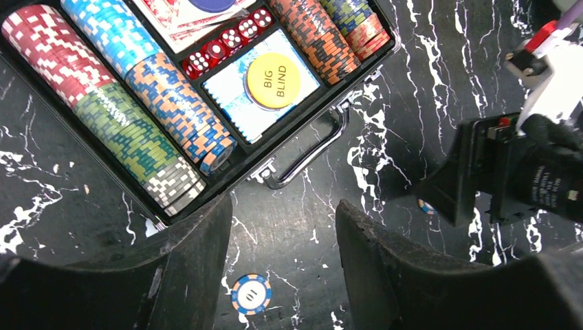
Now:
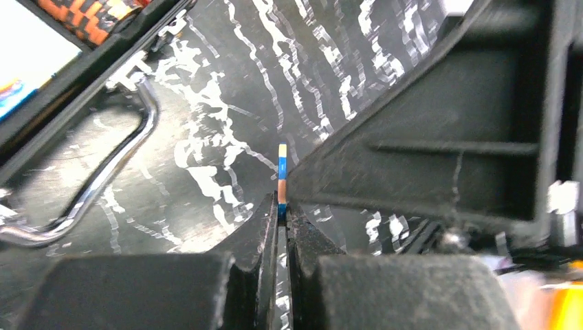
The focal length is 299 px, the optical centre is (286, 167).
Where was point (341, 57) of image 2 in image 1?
[486, 104]
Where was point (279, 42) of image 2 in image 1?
[438, 86]
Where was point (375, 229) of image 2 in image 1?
[475, 253]
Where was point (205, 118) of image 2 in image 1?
[370, 135]
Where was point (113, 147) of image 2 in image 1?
[315, 143]
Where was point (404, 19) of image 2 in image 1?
hidden
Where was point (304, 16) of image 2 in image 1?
[465, 66]
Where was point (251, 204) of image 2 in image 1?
[384, 202]
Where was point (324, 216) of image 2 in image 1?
[435, 228]
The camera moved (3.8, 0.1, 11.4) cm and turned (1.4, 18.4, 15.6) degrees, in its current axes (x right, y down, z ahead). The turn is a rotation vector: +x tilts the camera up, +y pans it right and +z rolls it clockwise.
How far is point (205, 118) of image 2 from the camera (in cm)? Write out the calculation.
Match in image 1: (370, 135)
Lens distortion: small
Corrected for the turn = (370, 135) rotated by (-1.4, -18.4, -15.6) degrees = (263, 135)
Disparity in x = 263 − 205 = 58 px
Pixels from centre = 263 − 286 = -23 px
Depth = (focal length × move right − pixels from centre × move ahead) ÷ disparity = (299 × 3.8 − (-23) × 11.4) ÷ 58 = (1136.2 − (-262.2)) ÷ 58 = 1398.4 ÷ 58 = 24.1 cm
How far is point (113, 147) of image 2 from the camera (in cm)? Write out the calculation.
Match in image 1: (315, 143)
Lens distortion: small
Corrected for the turn = (315, 143) rotated by (-1.4, -18.4, -15.6) degrees = (212, 156)
Disparity in x = 212 − 113 = 99 px
Pixels from centre = 212 − 286 = -74 px
Depth = (focal length × move right − pixels from centre × move ahead) ÷ disparity = (299 × 3.8 − (-74) × 11.4) ÷ 99 = (1136.2 − (-843.6)) ÷ 99 = 1979.8 ÷ 99 = 20.0 cm
